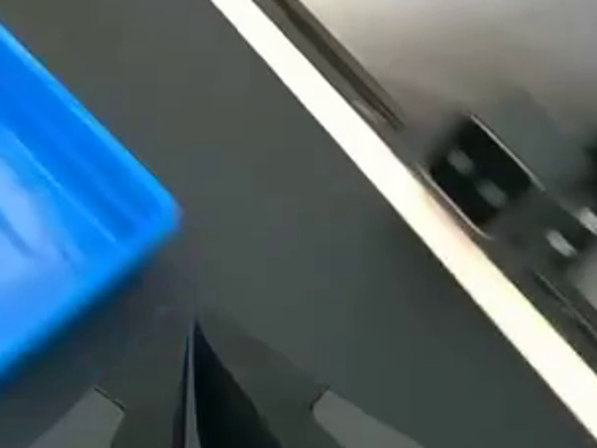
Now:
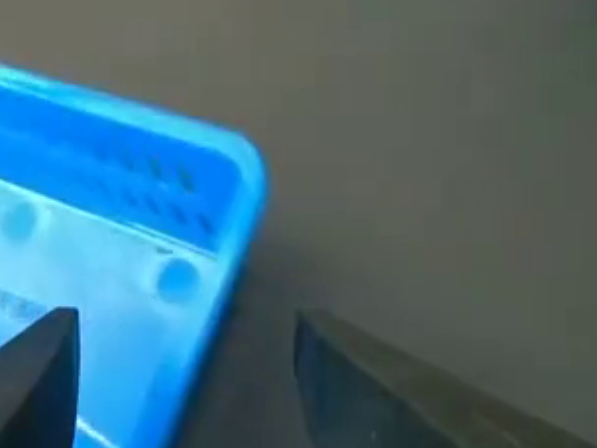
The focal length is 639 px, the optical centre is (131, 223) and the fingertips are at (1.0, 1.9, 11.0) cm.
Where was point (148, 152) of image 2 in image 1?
[122, 180]
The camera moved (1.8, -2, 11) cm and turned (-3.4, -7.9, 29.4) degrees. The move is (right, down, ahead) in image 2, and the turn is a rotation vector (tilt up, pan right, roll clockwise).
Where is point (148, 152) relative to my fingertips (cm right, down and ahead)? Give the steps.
In image 1: (122, 180)
Lens distortion: small, but there's too little parallax to triangulate reliably
Estimated depth ~ 12.5 cm
Right of the camera = (x - centre x) * depth / focal length = (148 - 131) * 12.5 / 639 = 0.3 cm
Down from the camera = (y - centre y) * depth / focal length = (152 - 223) * 12.5 / 639 = -1.4 cm
Offset = (right, down, depth) - fingertips = (0.3, -1.4, 12.5) - (1.0, 1.9, 11.0) = (-0.7, -3.3, 1.5) cm
Would the fingertips close on that exact spot? no
